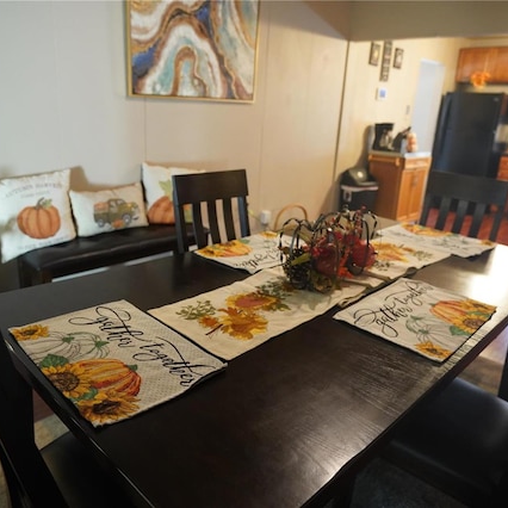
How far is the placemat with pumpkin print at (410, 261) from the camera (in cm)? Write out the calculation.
Edges: (372, 241), (447, 257)
Physical size ≈ 29.7 cm
Size in the image = √((447 - 372)² + (257 - 241)²) = 77 px
Focal length ≈ 450 px
Distance from the camera = focal length · physical size / size in the image = 450 · 29.7 / 77 = 173.6 cm
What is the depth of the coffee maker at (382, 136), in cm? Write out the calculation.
Edges: (382, 122), (382, 150)
Physical size ≈ 31.0 cm
Size in the image = 150 - 122 = 28 px
Distance from the camera = focal length · physical size / size in the image = 450 · 31.0 / 28 = 498.2 cm
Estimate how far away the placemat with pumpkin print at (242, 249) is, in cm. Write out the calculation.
Edges: (196, 254), (278, 235)
Physical size ≈ 31.9 cm
Size in the image = √((278 - 196)² + (254 - 235)²) = 84 px
Distance from the camera = focal length · physical size / size in the image = 450 · 31.9 / 84 = 170.9 cm
